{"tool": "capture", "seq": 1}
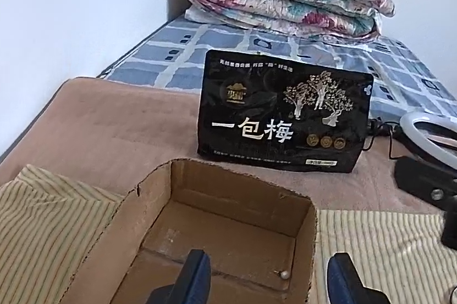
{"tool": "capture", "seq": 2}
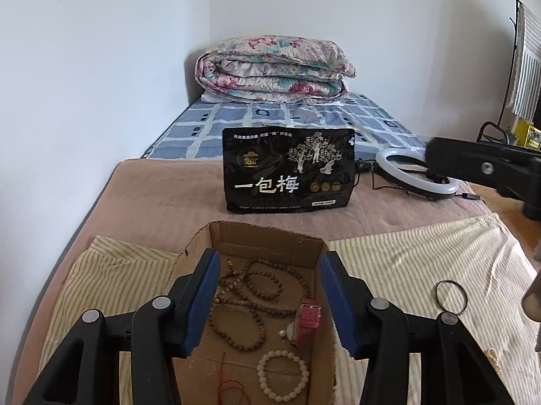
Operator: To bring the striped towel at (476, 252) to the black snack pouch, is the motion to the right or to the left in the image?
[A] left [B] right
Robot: A
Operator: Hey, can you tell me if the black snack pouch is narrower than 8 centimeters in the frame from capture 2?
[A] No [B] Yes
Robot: A
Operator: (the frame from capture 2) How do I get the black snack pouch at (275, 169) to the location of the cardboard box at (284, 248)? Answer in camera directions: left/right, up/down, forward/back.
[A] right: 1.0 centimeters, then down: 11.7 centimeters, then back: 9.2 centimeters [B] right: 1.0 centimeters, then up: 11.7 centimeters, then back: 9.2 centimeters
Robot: A
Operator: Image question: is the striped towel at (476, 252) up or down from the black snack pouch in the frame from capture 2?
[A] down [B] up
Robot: A
